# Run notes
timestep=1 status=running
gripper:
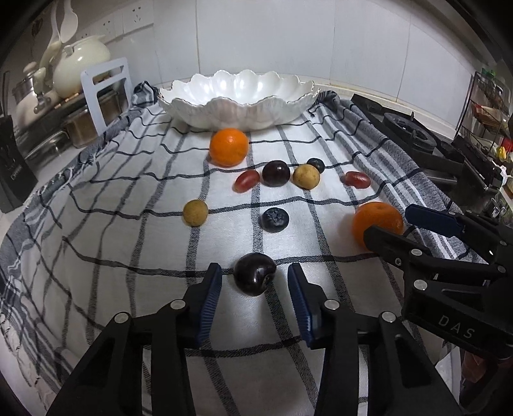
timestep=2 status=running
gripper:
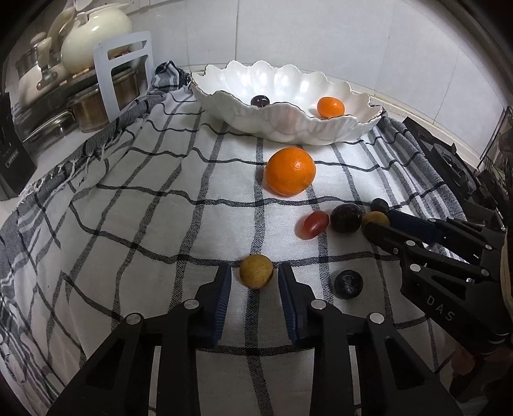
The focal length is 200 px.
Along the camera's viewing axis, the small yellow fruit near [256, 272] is 119 millimetres out.
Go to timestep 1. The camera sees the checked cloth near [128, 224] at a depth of 166 millimetres.
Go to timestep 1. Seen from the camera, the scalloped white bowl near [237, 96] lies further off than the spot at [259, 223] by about 210 millimetres.
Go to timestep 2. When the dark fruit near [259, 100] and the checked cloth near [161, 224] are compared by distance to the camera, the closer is the checked cloth.
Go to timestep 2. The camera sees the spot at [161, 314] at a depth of 109 millimetres.
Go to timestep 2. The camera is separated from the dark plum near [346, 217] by 148 millimetres.
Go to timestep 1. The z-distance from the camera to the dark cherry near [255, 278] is 119 millimetres.
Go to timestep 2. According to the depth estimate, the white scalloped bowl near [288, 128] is 179 millimetres from the camera.
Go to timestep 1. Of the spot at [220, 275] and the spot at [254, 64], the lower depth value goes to the spot at [220, 275].
